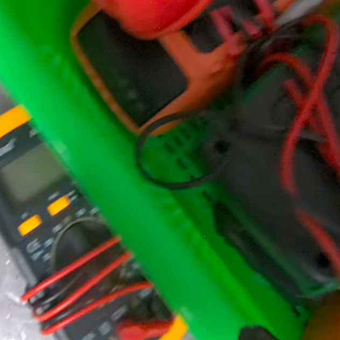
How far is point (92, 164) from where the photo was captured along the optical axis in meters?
0.123

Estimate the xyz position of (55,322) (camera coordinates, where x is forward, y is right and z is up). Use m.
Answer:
(0.171, -0.055, -0.067)

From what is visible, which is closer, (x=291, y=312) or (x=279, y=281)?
(x=279, y=281)

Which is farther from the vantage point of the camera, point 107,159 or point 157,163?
point 157,163

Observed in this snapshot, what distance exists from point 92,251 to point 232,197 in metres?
0.070

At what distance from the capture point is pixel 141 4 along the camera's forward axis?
130mm

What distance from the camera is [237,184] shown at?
168 millimetres

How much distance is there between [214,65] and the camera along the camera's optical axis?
0.179m

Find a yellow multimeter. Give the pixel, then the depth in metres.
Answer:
(33, 191), 0.175 metres

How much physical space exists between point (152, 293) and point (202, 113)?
87 mm

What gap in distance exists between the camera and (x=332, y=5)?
0.625 ft

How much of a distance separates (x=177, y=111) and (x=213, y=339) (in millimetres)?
91

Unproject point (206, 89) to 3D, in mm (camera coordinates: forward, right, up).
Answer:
(181, 16, 37)

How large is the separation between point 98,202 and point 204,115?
0.068 m

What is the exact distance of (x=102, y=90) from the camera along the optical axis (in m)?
0.185

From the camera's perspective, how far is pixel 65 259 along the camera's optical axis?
0.175 meters

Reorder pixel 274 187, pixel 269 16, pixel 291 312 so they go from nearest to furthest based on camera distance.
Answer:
1. pixel 274 187
2. pixel 269 16
3. pixel 291 312

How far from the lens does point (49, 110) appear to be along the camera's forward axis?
0.392 feet
